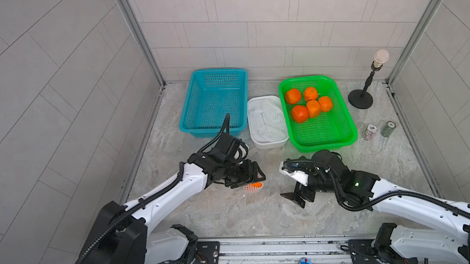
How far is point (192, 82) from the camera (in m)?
1.081
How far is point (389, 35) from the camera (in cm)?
106.5
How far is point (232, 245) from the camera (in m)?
0.768
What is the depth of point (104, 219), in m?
0.414
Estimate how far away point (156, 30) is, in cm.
104.4
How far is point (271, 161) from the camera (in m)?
0.948
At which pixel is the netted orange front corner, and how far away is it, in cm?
(326, 103), 105.7 cm
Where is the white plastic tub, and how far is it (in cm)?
(268, 121), 102.3 cm
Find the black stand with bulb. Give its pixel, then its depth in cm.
(361, 99), 114.0 cm
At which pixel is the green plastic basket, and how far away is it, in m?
(318, 117), 1.078 m
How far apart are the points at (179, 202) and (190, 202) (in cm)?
36.0
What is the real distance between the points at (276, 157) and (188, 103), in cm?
42.9
